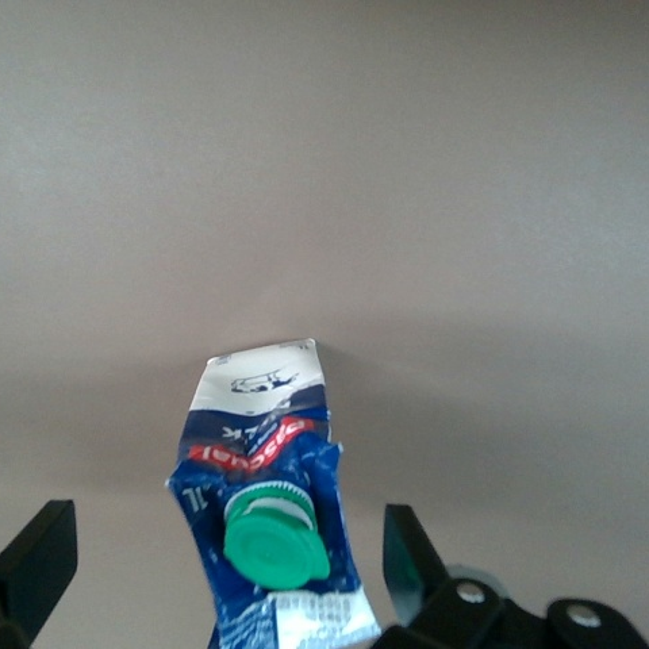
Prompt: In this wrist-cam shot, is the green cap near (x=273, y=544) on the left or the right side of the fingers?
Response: Hmm, right.

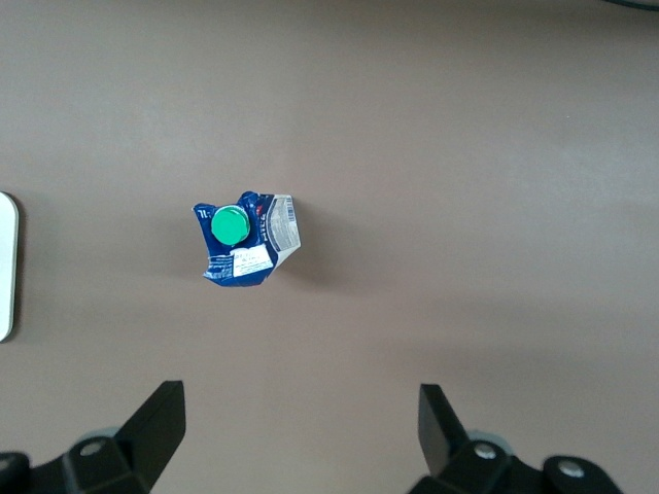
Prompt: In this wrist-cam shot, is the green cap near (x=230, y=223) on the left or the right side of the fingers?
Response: Hmm, left.

